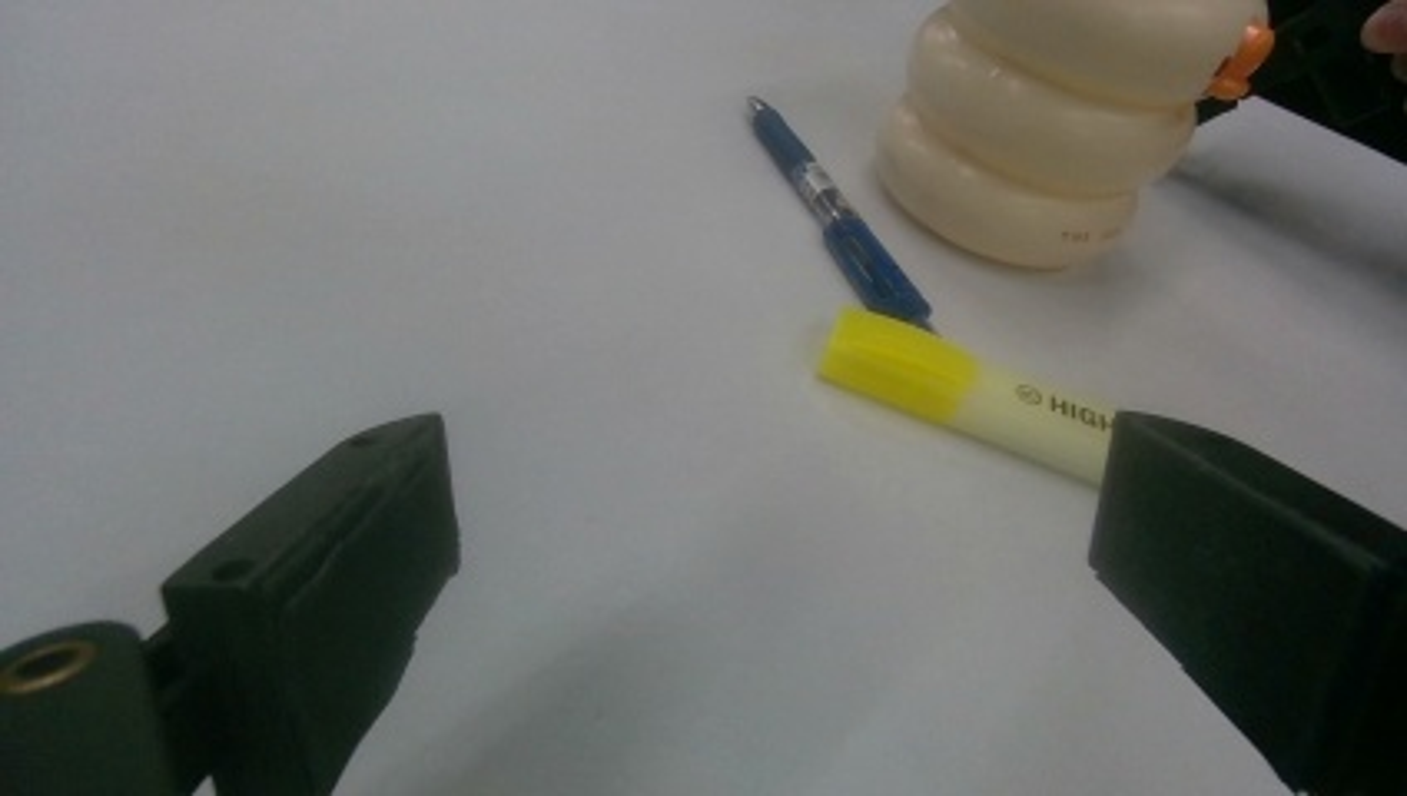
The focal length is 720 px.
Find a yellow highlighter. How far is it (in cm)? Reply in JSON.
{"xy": [890, 363], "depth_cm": 19.8}
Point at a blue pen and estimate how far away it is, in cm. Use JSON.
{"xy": [890, 296], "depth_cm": 23.0}
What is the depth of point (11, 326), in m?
0.163
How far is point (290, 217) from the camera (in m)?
0.208
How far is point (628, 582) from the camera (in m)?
0.152
